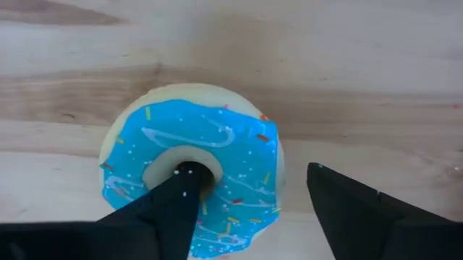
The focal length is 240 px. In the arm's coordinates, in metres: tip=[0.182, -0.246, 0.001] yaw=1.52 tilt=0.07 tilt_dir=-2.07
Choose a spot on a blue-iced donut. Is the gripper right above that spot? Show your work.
Blue-iced donut: pixel (177, 127)
Going straight down, the gripper lands at: (254, 171)
Error right in the picture: about -0.029 m
Error up in the picture: about 0.026 m
Picture right, in the arm's axes = (cos(yaw), sin(yaw)) = (cos(1.52), sin(1.52)) = (0.051, 0.999)
Picture up, in the arm's axes = (-sin(yaw), cos(yaw)) = (-0.999, 0.051)
Move = error right * picture right + error up * picture up = -0.029 * (0.051, 0.999) + 0.026 * (-0.999, 0.051) = (-0.027, -0.028) m
New position = tip + move = (0.182, -0.246) + (-0.027, -0.028) = (0.155, -0.274) m
Length of the move = sqrt((-0.027)^2 + (-0.028)^2) = 0.039 m
Lined up (within 0.02 m)? 0.039 >= 0.02, so no
